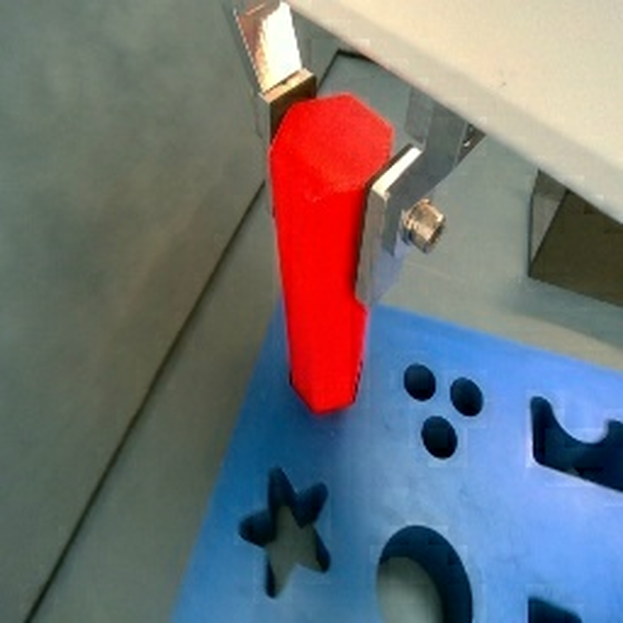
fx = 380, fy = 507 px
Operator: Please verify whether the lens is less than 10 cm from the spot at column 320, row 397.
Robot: No.
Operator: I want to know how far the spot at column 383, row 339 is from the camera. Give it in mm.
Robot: About 232 mm.
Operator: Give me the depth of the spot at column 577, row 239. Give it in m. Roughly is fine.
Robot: About 0.28 m.
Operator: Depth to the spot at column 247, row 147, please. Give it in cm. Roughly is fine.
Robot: About 37 cm.
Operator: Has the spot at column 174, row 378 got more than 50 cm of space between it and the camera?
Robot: No.
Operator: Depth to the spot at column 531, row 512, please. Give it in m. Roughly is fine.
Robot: About 0.18 m.
